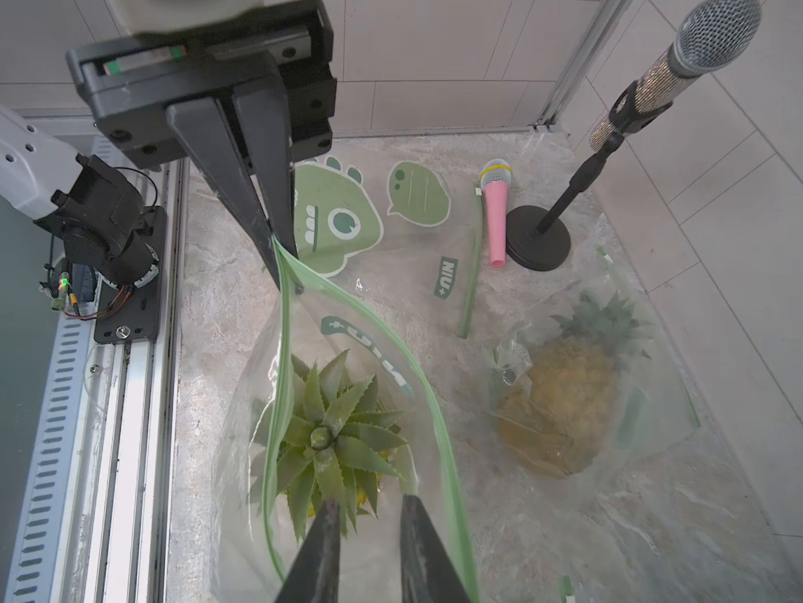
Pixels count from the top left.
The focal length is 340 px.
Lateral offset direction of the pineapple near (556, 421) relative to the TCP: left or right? Right
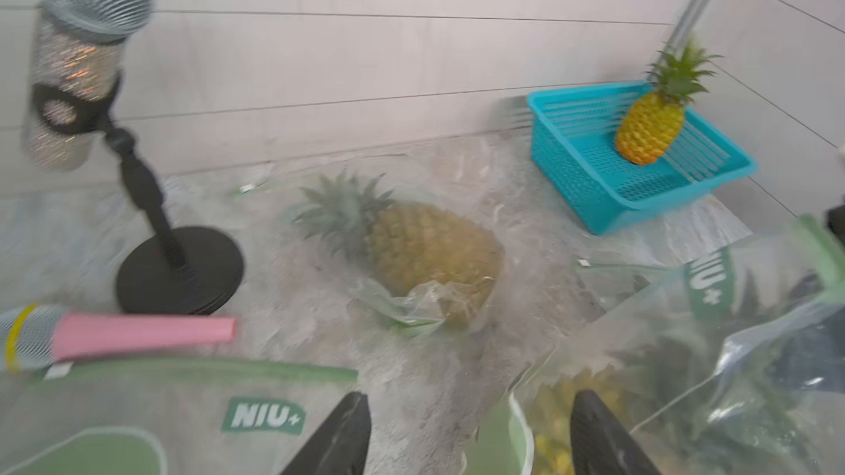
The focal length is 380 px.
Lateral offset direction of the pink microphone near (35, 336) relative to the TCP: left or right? Left
